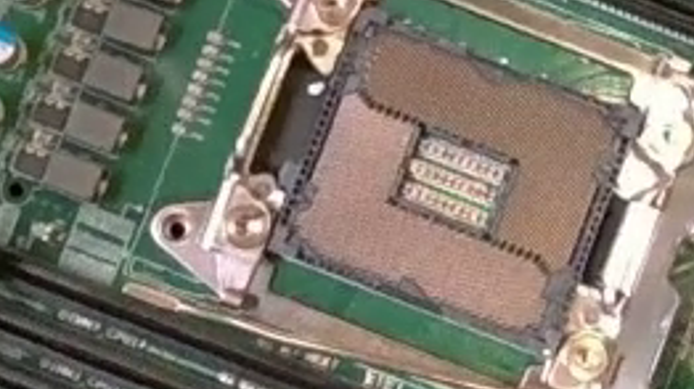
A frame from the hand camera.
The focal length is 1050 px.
width across the square CPU socket	59 millimetres
the square CPU socket distance to camera	208 millimetres
